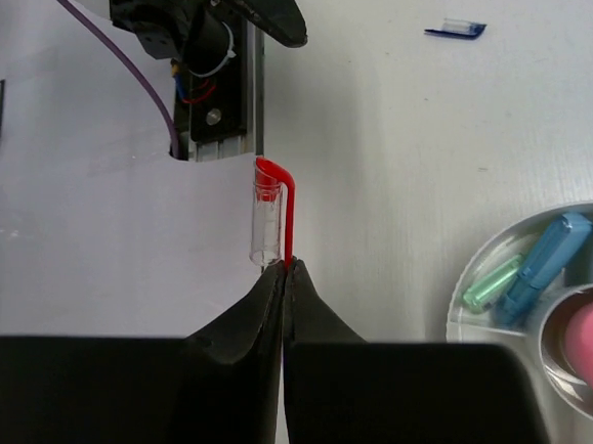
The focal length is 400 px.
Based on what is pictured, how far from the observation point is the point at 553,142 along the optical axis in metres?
0.298

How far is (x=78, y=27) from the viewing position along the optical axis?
0.613m

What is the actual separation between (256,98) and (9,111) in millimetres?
487

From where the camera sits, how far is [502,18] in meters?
0.331

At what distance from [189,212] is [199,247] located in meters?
0.042

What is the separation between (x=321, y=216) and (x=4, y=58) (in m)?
0.678

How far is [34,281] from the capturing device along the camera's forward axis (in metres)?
0.551

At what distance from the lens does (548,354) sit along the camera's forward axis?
0.590 feet

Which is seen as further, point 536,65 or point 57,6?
point 57,6

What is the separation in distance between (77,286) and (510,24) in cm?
54.9

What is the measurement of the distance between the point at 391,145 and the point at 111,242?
13.94 inches

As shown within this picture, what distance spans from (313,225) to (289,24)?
0.233 metres

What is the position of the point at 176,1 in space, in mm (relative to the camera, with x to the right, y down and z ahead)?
(-106, -196, 357)

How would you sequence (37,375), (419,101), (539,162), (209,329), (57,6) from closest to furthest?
(37,375) < (209,329) < (539,162) < (419,101) < (57,6)

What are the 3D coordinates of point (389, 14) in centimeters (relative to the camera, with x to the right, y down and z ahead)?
(8.9, -19.8, 38.0)

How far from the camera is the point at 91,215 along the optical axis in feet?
1.707

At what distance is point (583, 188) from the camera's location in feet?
0.933

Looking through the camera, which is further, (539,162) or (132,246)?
(132,246)

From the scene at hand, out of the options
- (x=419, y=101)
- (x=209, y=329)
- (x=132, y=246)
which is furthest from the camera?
(x=132, y=246)

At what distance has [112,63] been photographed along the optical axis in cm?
55.7

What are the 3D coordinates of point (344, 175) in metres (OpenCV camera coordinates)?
(0.045, -0.043, 0.371)

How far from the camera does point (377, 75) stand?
37.4 cm

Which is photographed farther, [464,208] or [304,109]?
[304,109]
